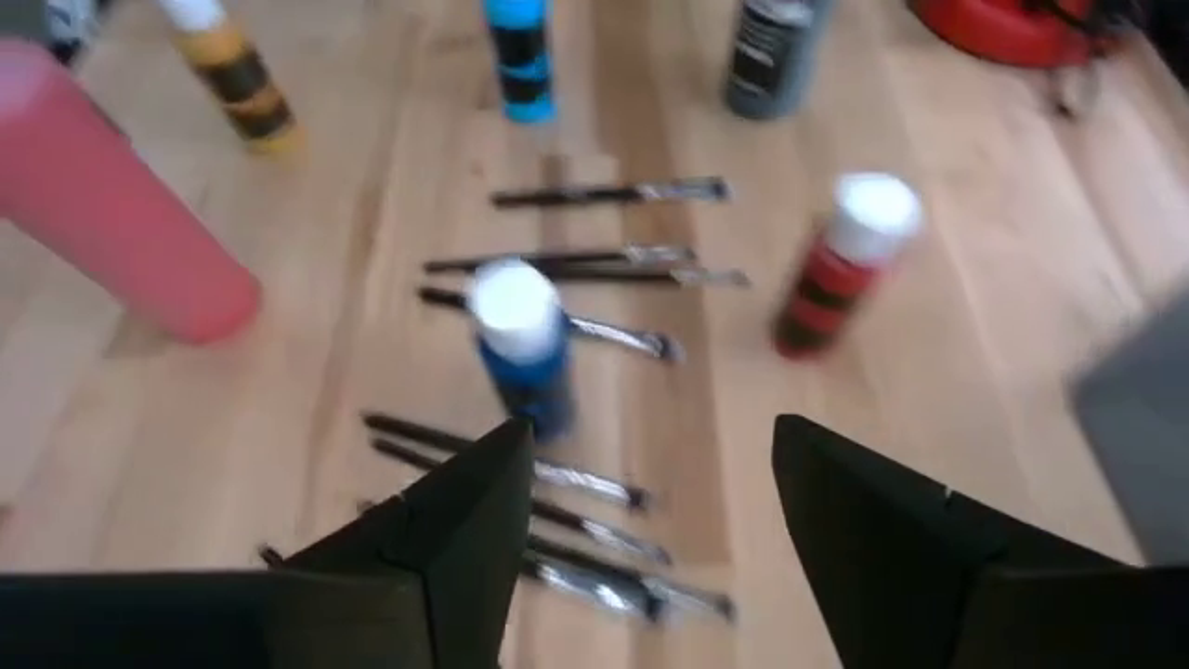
Prompt: If the white cap @ (877, 203) were pushed directly away from the centre of the photo, which way would it move in the image, left or right?
Response: Right

Prompt: If a divider were set up midway between the white-capped blue bottle @ (513, 303) and the white cap @ (877, 203), which compartment would the white-capped blue bottle @ (513, 303) end up in, from the camera's view: left or right?
Response: Left

Prompt: After turning the printed photo 360 degrees, which side of the dark bottle @ (770, 28) is the white-capped blue bottle @ (513, 303) on, right or left?
Response: Left

Prompt: With fake shallow focus locked on the nearest part of the scene, which of the dark bottle @ (770, 28) or the white-capped blue bottle @ (513, 303) would look crisper?
Response: The white-capped blue bottle

